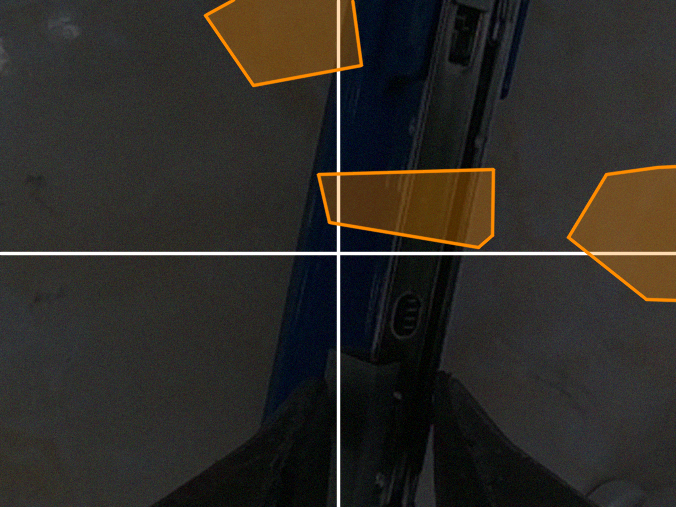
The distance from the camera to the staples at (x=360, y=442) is fifteen centimetres.
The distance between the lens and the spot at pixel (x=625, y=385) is twenty centimetres.
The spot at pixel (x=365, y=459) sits fifteen centimetres from the camera.
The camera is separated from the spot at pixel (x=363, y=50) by sixteen centimetres.
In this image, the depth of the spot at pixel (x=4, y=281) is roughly sixteen centimetres.
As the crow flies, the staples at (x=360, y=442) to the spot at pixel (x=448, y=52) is eight centimetres.
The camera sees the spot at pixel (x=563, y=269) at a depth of nineteen centimetres.
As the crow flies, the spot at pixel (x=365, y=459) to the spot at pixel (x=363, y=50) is eight centimetres.
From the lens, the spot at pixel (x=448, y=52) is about fourteen centimetres away.
